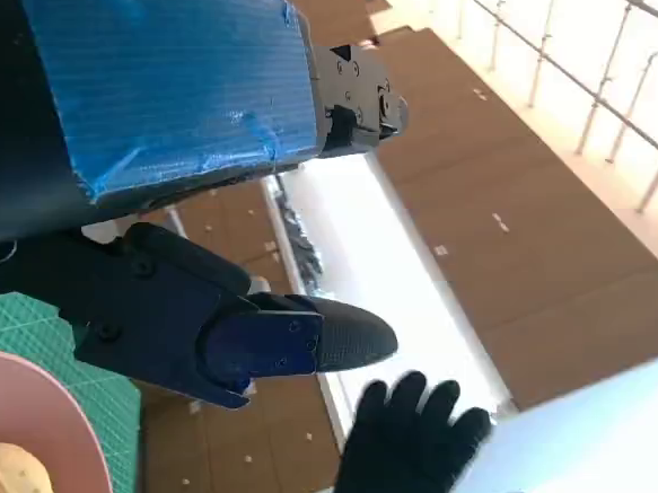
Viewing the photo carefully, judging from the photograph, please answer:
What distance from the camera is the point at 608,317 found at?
176.1cm

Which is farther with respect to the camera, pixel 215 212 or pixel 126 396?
pixel 215 212

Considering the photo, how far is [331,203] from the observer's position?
3.029 metres

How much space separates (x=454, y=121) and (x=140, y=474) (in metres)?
2.449

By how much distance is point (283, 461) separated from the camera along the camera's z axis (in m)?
1.743

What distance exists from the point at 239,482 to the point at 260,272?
99.3 cm

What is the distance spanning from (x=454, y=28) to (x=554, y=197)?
235.9 centimetres

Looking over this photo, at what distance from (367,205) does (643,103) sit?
5.355 ft

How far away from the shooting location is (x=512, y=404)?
67.29 inches

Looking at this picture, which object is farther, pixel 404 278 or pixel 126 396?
pixel 404 278

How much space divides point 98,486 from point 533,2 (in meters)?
3.544

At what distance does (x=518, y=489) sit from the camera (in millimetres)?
920

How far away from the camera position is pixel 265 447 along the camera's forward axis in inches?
70.51

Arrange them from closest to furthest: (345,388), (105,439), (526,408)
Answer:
(105,439)
(526,408)
(345,388)

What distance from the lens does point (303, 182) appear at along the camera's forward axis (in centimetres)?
320.5

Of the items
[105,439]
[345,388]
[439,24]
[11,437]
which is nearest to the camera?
[11,437]

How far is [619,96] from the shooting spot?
8.242ft

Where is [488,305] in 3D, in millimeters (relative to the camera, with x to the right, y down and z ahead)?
(694, 256, 1929)

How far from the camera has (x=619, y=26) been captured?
7.718 feet

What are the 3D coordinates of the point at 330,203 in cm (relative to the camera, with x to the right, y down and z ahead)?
(0.7, -29.3, 303.1)

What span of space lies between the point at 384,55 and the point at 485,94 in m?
0.910

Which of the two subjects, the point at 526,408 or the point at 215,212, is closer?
the point at 526,408

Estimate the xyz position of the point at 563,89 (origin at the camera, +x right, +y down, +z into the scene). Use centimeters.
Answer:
(154.5, -103.4, 289.4)
